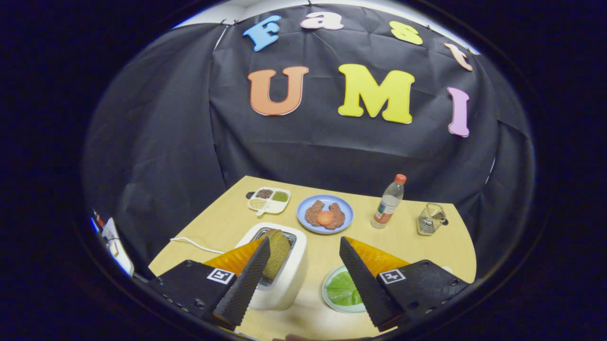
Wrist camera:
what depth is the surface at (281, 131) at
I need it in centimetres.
By my estimate, the surface at (281, 131) is 71.7 cm from the camera.
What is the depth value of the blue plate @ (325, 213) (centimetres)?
From the lens, the blue plate @ (325, 213) is about 50.1 cm away.
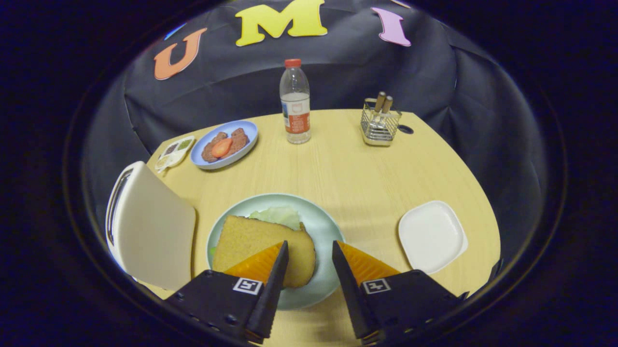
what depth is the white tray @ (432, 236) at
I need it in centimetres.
By my estimate, the white tray @ (432, 236) is 18.7 cm from the camera.
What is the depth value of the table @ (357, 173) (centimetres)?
From the lens, the table @ (357, 173) is about 30.5 cm away.
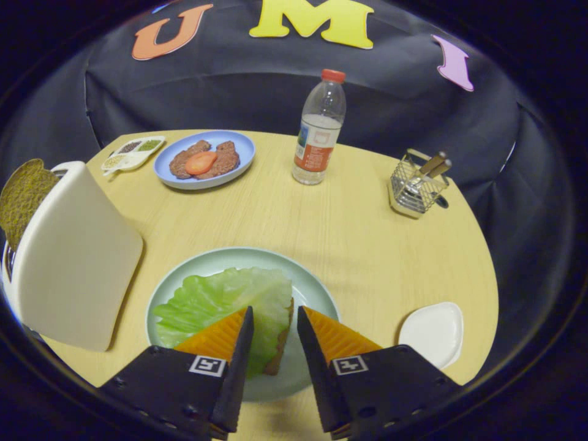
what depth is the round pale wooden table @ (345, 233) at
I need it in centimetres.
By my estimate, the round pale wooden table @ (345, 233) is 28.7 cm from the camera.
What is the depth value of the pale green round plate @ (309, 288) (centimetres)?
From the lens, the pale green round plate @ (309, 288) is about 20.0 cm away.
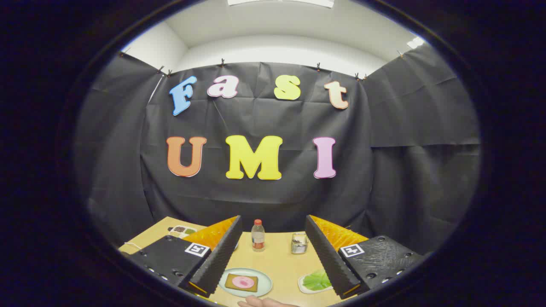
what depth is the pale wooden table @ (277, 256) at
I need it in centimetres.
By my estimate, the pale wooden table @ (277, 256) is 49.4 cm from the camera.
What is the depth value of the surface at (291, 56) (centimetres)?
From the lens, the surface at (291, 56) is about 84.2 cm away.
